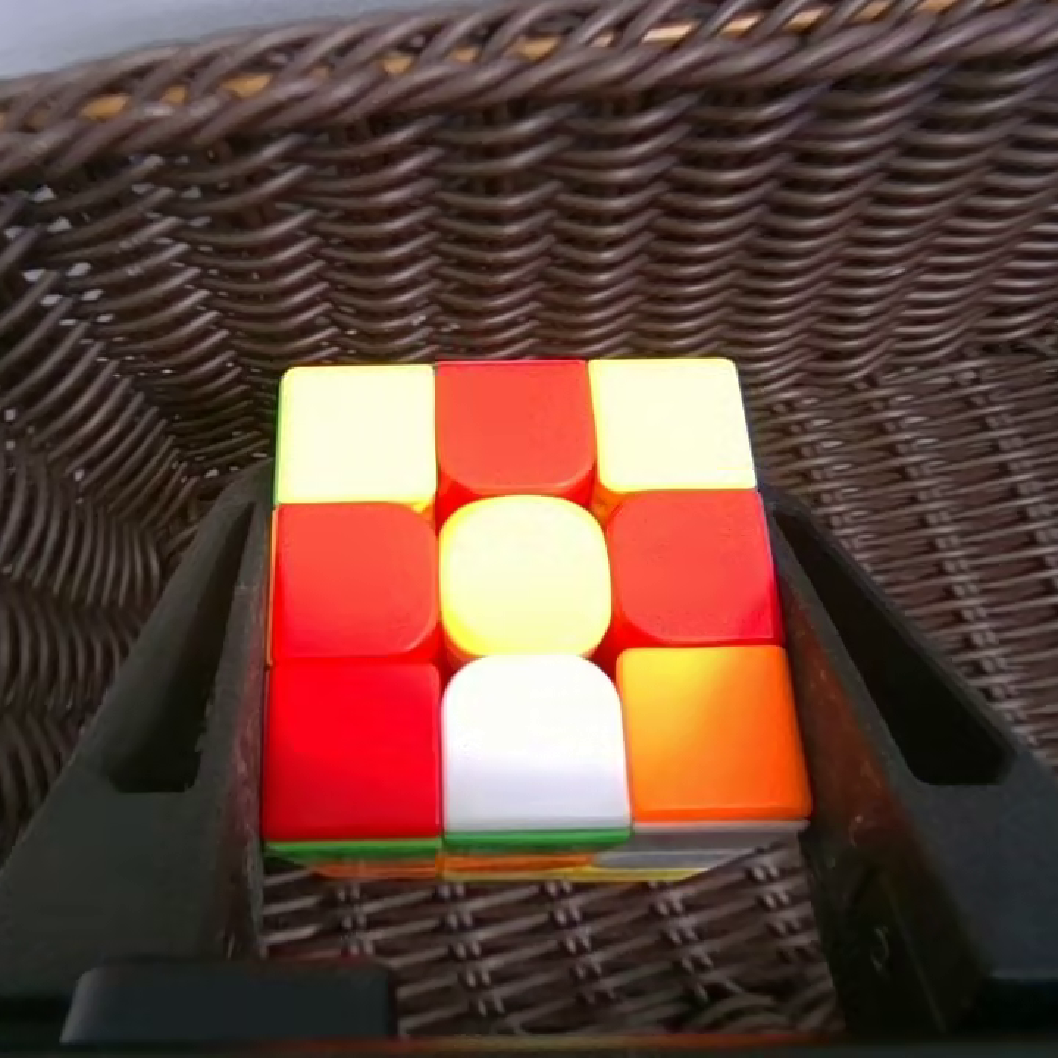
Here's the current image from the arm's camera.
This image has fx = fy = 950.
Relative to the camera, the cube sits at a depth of 11.2cm.
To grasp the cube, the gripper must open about 2.0cm.
